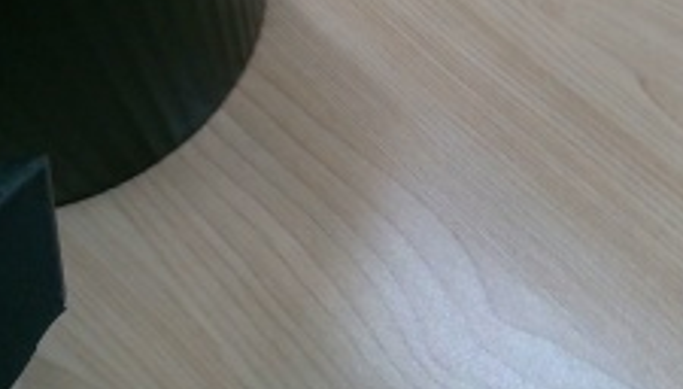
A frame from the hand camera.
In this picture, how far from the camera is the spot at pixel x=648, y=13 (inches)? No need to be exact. About 11 in.
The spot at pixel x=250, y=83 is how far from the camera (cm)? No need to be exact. About 26 cm.
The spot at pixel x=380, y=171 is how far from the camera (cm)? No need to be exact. About 25 cm.
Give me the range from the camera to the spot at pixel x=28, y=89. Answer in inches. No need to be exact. About 7 in.
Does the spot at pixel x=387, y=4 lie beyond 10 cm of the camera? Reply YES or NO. YES.
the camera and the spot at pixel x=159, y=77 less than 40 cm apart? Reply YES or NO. YES.
